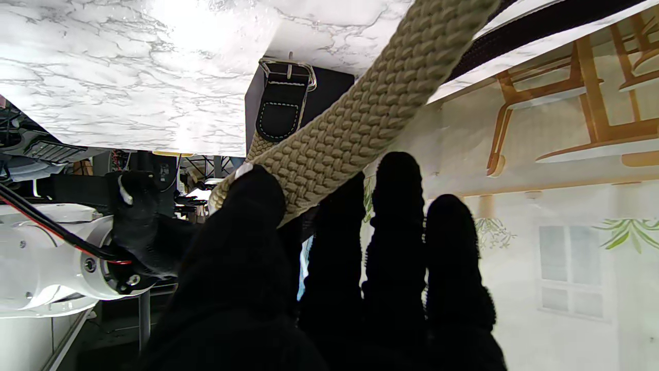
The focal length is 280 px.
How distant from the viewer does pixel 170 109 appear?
54.9 centimetres

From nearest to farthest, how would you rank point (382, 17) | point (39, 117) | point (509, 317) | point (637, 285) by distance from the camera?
point (382, 17) < point (637, 285) < point (509, 317) < point (39, 117)

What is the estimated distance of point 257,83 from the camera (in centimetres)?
41.2

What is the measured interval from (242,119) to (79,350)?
3922 mm

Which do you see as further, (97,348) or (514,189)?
(97,348)

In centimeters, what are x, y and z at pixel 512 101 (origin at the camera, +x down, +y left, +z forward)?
(-19.7, -39.1, 57.7)

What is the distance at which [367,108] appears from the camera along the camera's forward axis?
94 mm

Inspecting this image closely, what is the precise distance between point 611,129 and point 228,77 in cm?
62.1

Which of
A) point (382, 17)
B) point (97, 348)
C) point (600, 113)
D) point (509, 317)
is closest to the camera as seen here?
point (382, 17)

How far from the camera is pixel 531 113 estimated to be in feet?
1.80

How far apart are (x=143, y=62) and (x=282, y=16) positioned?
0.22m

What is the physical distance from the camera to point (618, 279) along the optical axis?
0.42m

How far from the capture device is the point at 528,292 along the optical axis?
0.51 meters

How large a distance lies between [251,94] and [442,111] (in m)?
0.49

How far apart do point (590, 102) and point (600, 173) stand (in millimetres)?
128

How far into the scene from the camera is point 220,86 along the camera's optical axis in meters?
0.46

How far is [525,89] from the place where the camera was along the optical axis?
22.05 inches

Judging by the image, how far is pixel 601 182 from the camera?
45.1 cm

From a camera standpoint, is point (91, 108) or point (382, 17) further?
point (91, 108)

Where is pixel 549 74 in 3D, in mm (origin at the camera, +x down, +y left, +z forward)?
(-233, -431, 529)

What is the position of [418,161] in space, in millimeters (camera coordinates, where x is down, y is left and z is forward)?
(-96, -253, 747)

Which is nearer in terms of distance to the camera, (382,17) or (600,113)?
(382,17)

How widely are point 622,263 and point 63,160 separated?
1.72 meters
